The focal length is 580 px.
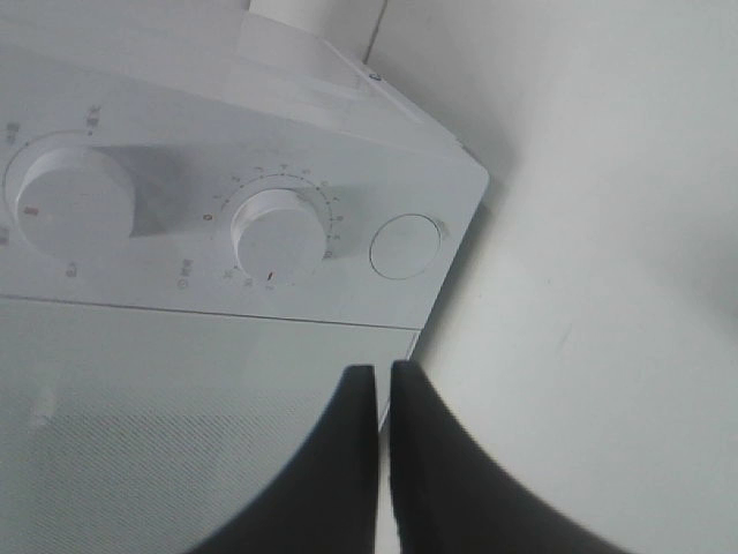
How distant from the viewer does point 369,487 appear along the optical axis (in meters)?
0.07

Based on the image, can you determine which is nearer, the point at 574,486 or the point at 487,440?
the point at 574,486

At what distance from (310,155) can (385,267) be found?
0.223ft

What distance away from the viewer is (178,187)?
22.0cm

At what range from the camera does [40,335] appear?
0.23 m

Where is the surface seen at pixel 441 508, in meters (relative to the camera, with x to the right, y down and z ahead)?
(0.009, 0.030, 0.070)

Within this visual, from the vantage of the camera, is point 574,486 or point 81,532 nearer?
point 574,486

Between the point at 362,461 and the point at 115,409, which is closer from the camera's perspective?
the point at 362,461

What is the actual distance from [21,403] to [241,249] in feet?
0.38

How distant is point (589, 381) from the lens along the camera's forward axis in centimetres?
21.2

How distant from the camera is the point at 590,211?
22.8 centimetres

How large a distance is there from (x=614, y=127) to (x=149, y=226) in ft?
0.60

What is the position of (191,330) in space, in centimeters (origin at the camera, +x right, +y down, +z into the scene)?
(-7.8, 3.3, 25.4)

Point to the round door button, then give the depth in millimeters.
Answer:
(404, 247), 269 millimeters

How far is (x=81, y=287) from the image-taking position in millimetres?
228

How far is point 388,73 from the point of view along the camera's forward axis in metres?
0.42

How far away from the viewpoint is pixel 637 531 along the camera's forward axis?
0.18m

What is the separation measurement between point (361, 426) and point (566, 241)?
0.563 ft
